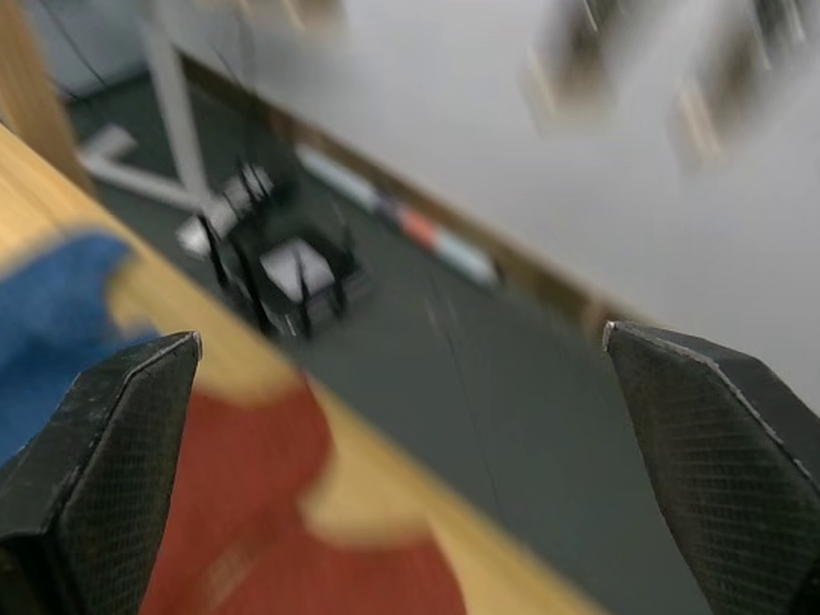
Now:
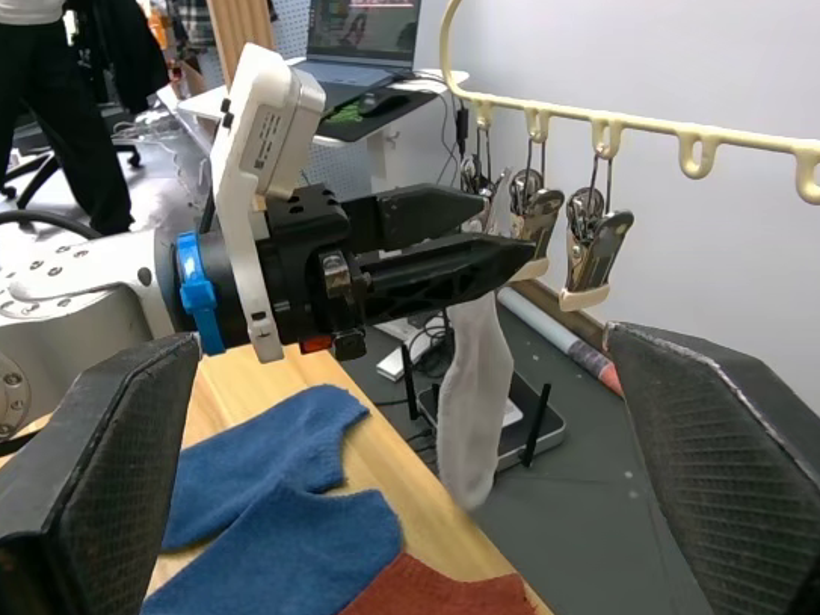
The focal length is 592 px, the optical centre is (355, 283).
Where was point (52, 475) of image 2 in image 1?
on the gripper
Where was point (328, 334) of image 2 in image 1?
moved
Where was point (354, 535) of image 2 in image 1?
hidden
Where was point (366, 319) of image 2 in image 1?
moved
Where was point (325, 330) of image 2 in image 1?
moved
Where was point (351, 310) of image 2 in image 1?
moved
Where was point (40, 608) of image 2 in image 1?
on the gripper
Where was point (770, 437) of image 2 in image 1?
on the gripper
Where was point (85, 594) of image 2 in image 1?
on the gripper
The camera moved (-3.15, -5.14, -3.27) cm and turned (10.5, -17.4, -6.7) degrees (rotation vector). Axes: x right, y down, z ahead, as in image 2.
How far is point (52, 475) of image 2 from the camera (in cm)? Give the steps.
In image 1: it moves with the camera, so can't triangulate
Depth ≈ 6.2 cm
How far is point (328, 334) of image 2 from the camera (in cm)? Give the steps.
In image 1: it moved, so can't triangulate
Depth ≈ 23.1 cm
